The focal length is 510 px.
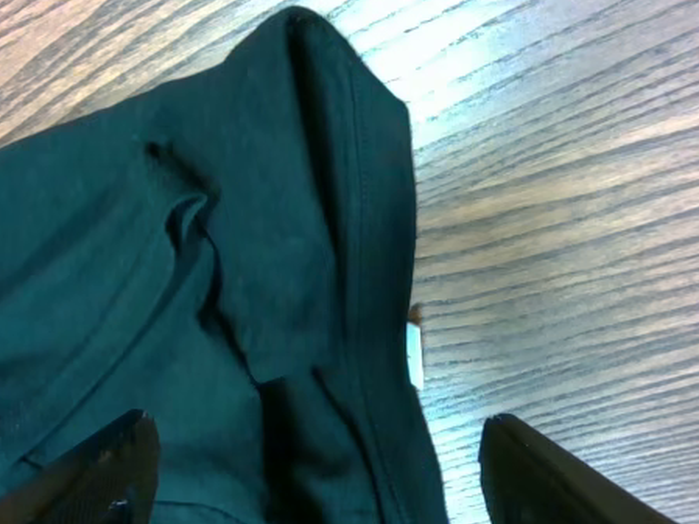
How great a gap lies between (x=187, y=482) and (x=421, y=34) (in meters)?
0.19

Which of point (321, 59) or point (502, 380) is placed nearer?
point (321, 59)

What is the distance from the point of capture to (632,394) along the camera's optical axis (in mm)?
190

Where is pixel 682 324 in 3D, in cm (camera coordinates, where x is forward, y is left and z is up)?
(18.2, -11.6, -2.2)

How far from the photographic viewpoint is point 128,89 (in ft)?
0.63

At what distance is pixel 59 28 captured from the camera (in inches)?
7.52

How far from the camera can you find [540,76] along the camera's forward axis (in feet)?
0.56

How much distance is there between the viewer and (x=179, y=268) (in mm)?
187

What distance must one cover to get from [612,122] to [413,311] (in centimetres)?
9.4

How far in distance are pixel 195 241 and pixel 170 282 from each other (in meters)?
0.02

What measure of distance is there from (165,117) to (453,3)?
0.360ft

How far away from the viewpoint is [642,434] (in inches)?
7.61

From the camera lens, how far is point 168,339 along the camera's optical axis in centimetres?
19.4

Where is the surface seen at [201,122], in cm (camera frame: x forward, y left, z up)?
(18.2, 5.5, 5.2)

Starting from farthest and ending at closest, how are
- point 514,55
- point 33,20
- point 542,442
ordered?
1. point 33,20
2. point 514,55
3. point 542,442

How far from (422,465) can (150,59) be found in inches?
7.56

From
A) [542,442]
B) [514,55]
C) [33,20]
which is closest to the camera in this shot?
[542,442]

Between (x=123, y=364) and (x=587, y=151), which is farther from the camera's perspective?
(x=123, y=364)

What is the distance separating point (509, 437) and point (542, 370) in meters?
0.12

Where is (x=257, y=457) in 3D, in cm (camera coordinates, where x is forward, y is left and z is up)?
(19.3, 3.5, -7.5)

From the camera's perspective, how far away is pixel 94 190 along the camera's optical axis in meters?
0.19

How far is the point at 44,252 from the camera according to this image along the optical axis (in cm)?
20.2
